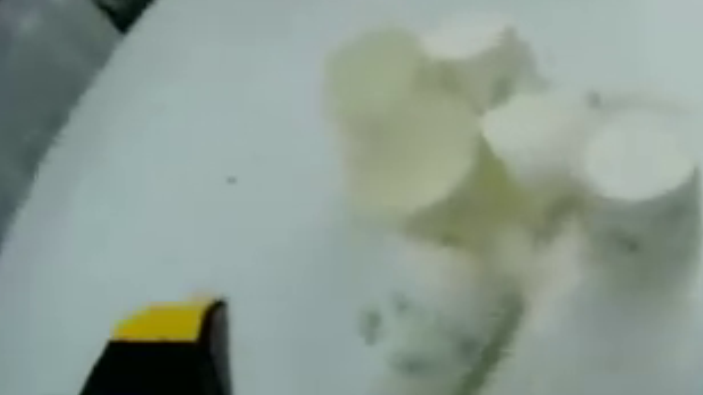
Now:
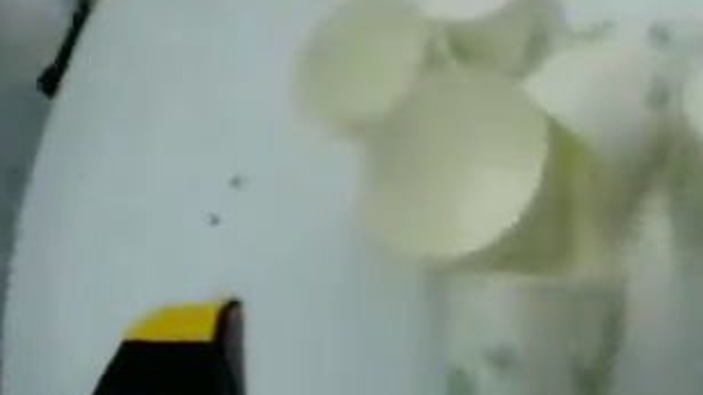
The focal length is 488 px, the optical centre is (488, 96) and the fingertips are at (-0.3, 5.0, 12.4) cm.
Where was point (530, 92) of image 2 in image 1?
[482, 124]
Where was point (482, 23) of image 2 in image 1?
[460, 64]
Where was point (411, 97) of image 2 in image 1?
[398, 108]
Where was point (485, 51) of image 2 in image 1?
[459, 86]
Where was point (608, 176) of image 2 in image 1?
[523, 201]
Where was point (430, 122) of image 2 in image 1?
[403, 129]
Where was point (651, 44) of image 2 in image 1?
[586, 104]
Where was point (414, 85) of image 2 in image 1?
[404, 100]
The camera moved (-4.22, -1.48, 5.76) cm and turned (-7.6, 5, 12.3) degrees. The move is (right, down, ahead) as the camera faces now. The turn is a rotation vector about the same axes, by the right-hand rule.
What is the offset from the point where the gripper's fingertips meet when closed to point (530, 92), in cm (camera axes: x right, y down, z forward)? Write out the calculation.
Same point in image 1: (482, 124)
Lens distortion: small
Without the rotation = (482, 124) rotated by (7.6, -5, -12.3) degrees = (439, 65)
Parallax in x = 439 - 530 = -91 px
Pixels from centre = 439 - 488 = -49 px
Depth = (focal length · move right - pixels from centre · move ahead) / parallax = (488 · (-4.22) - (-49) · 5.76) / (-91) = (-2059.36 - (-282.24)) / (-91) = -1777.12 / (-91) = 19.5 cm
Right of the camera = (x - centre x) · depth / focal length = (530 - 488) · 19.5 / 488 = 1.7 cm
Down from the camera = (y - centre y) · depth / focal length = (92 - 96) · 19.5 / 488 = -0.2 cm
Offset = (right, down, depth) - fingertips = (1.7, -0.2, 19.5) - (-0.3, 5.0, 12.4) = (2.0, -5.2, 7.1) cm
Between the fingers? no
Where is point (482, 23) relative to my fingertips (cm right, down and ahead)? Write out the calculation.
Same point in image 1: (460, 64)
Lens distortion: small
Without the rotation = (460, 64) rotated by (7.6, -5, -12.3) degrees = (403, 9)
Parallax in x = 403 - 482 = -79 px
Pixels from centre = 403 - 488 = -85 px
Depth = (focal length · move right - pixels from centre · move ahead) / parallax = (488 · (-4.22) - (-85) · 5.76) / (-79) = (-2059.36 - (-489.6)) / (-79) = -1569.76 / (-79) = 19.9 cm
Right of the camera = (x - centre x) · depth / focal length = (482 - 488) · 19.9 / 488 = -0.2 cm
Down from the camera = (y - centre y) · depth / focal length = (23 - 96) · 19.9 / 488 = -3.0 cm
Offset = (right, down, depth) - fingertips = (-0.2, -3.0, 19.9) - (-0.3, 5.0, 12.4) = (0.1, -8.0, 7.5) cm
Between the fingers? no
